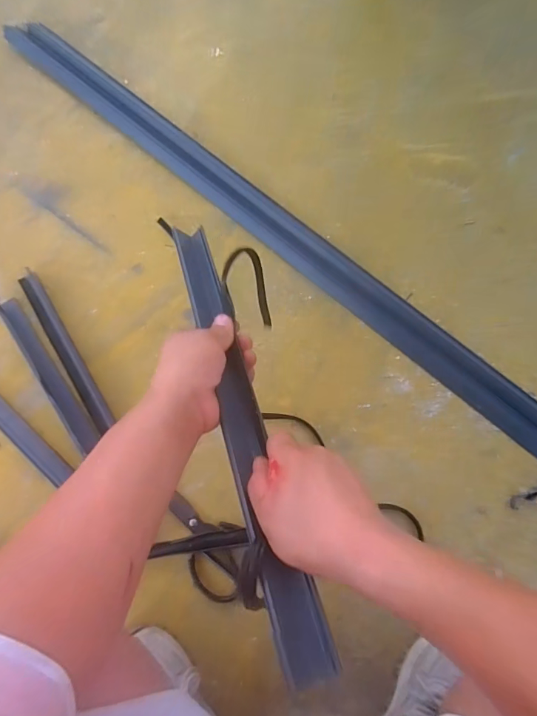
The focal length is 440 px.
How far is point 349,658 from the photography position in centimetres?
63.1

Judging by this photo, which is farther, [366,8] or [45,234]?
[366,8]

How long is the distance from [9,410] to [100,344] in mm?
179

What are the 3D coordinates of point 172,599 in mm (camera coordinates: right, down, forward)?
(-139, 351, 635)

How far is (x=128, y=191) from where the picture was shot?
780 mm

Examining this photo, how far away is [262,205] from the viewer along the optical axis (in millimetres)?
740

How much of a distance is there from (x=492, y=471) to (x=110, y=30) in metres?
1.05

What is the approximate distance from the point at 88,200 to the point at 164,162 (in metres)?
0.15

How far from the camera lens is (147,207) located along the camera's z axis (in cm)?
77.1

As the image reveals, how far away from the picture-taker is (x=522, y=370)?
2.380 ft

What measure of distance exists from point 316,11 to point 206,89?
10.82 inches

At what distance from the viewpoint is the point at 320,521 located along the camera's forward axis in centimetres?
28.7

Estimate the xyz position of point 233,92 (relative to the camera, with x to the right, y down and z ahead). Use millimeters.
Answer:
(-64, -488, 802)

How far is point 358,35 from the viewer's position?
2.814ft

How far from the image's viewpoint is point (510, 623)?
25.0 centimetres

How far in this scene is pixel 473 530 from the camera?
656mm

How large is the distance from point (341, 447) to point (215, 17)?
83.6 centimetres

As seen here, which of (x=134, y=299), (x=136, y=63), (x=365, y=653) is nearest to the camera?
(x=365, y=653)

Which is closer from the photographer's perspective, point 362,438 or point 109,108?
point 362,438

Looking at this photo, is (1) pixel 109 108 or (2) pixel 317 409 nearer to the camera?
(2) pixel 317 409

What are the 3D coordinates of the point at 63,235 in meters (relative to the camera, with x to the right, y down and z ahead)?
(-0.362, -0.216, 0.772)

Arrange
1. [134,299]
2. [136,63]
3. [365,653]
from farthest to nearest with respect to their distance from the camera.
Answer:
[136,63] → [134,299] → [365,653]

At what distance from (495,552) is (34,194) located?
0.97 meters
